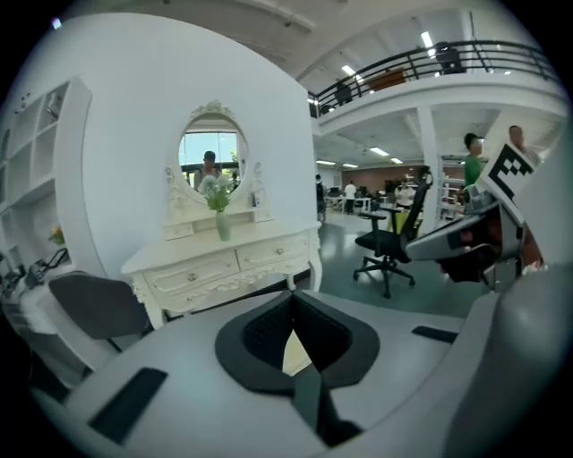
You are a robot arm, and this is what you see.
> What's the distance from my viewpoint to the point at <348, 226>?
3.578 m
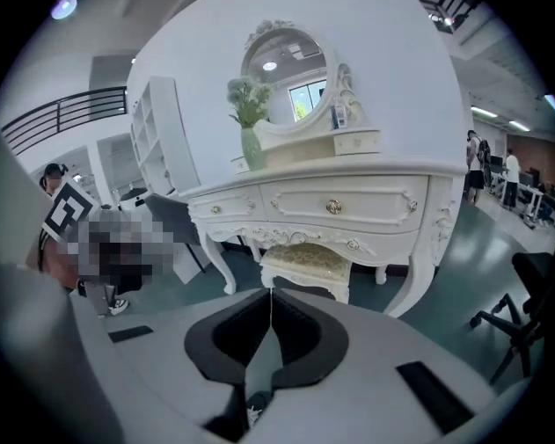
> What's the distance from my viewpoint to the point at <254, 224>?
0.442 m
